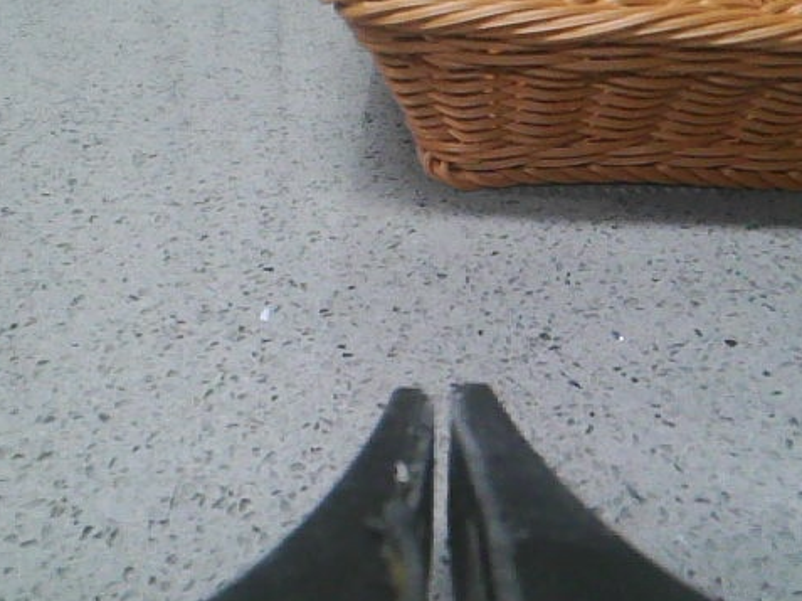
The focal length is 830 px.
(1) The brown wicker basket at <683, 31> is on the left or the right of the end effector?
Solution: Right.
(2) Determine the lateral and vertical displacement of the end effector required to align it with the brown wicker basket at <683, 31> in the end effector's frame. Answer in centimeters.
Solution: Right: 5.8 cm; up: 5.1 cm.
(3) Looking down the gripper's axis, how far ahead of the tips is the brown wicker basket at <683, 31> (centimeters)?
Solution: ~10.1 cm.
